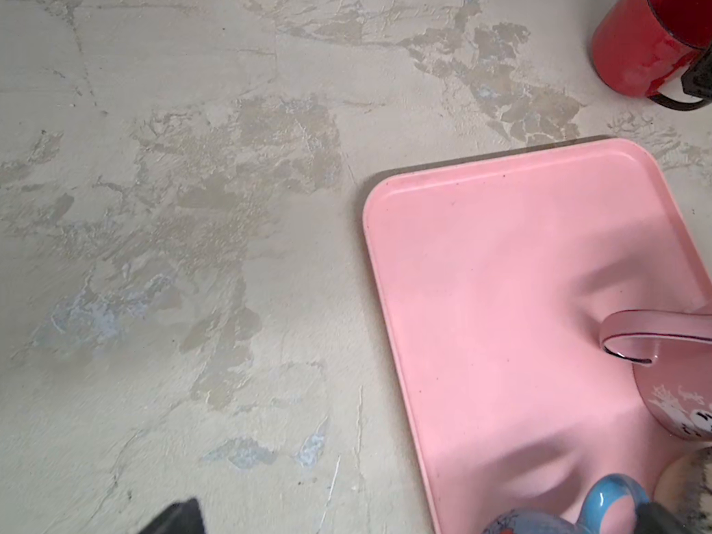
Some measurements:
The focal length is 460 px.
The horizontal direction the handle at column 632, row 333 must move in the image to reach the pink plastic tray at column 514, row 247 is left.
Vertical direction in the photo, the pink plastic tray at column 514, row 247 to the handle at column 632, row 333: down.
